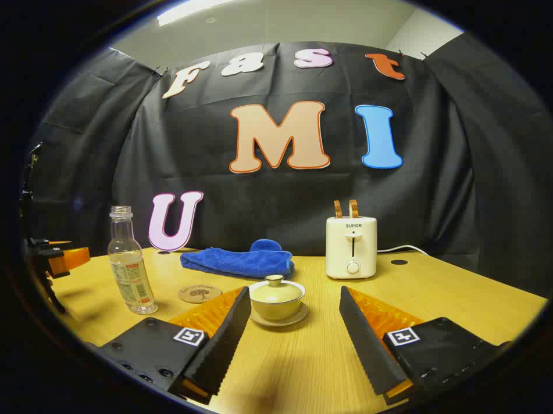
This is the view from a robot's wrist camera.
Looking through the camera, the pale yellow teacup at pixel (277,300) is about 22.2 centimeters away.
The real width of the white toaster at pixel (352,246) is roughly 12.5 centimeters.
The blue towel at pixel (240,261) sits 50.1 centimeters from the camera.
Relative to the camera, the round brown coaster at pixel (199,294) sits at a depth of 31.0 centimeters.
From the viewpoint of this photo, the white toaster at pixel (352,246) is 42.2 centimeters away.
